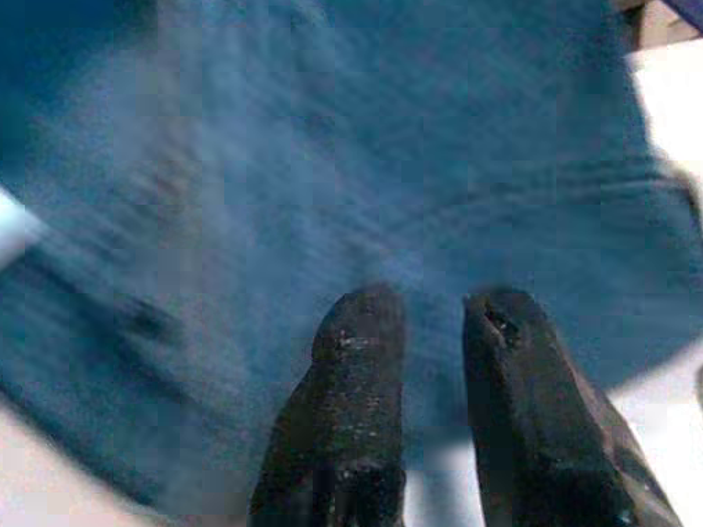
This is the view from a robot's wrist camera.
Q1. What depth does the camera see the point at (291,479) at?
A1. Maybe 58 millimeters.

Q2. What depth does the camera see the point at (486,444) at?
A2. Maybe 73 millimeters.

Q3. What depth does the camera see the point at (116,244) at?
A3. Maybe 137 millimeters.

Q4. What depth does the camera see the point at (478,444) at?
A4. Maybe 77 millimeters.

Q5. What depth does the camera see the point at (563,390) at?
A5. Maybe 65 millimeters.

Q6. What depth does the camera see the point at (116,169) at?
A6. Maybe 136 millimeters.

